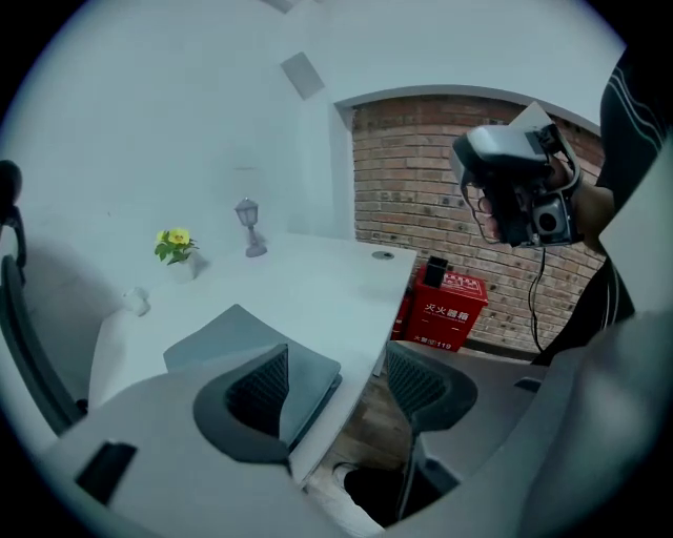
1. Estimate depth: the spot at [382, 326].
8.6 inches
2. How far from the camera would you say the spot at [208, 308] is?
10.1 inches
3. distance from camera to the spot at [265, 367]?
2.5 inches
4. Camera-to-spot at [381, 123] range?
25.1 inches
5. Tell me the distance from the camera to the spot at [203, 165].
14.4 inches
